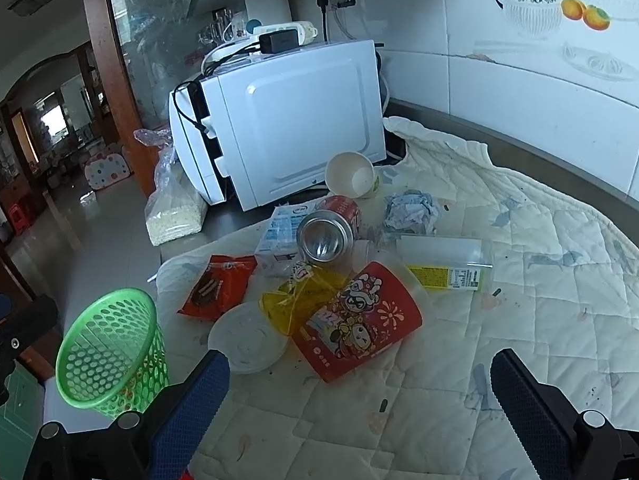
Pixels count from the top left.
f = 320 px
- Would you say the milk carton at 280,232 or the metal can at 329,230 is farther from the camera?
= milk carton
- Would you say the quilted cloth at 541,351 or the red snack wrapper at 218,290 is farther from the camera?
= red snack wrapper
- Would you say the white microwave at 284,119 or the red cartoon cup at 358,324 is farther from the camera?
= white microwave
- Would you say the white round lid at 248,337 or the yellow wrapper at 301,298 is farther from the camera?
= white round lid
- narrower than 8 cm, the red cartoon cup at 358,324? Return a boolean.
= True
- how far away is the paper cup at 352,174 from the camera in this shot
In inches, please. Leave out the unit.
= 17.9
